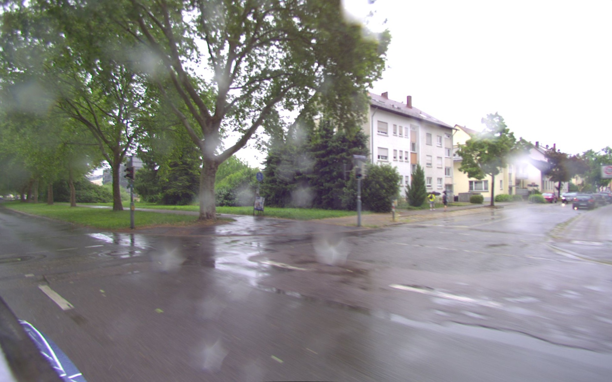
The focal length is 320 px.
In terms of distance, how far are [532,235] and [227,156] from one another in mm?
13785

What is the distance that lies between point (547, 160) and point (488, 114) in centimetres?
4925

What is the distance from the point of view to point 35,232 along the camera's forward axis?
1530 centimetres

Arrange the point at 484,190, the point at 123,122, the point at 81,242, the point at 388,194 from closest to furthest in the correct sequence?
1. the point at 81,242
2. the point at 388,194
3. the point at 123,122
4. the point at 484,190

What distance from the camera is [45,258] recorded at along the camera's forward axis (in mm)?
7994

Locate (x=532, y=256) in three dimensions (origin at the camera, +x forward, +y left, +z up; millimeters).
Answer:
(7549, -5481, -1542)

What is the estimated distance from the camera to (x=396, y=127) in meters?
35.9

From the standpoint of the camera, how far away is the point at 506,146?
30915 mm

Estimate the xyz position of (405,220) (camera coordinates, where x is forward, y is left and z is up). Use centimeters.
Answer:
(1874, -614, -176)

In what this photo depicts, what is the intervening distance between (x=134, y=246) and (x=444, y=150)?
1590 inches

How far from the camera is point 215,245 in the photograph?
16.3 meters

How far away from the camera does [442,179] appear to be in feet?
141

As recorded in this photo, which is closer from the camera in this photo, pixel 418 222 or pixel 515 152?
pixel 418 222

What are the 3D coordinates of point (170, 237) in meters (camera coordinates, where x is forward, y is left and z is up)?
(12.80, 5.27, -1.87)

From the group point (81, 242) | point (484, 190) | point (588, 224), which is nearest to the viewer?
point (81, 242)

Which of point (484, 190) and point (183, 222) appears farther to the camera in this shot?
point (484, 190)

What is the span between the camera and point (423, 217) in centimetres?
2209

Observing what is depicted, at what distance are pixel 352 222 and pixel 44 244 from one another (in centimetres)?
1352

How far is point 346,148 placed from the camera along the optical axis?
93.3ft

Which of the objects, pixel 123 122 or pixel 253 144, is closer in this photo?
pixel 253 144

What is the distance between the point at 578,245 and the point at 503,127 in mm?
26374

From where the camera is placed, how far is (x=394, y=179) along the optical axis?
24.5 m

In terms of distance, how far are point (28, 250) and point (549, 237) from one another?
16.9 metres
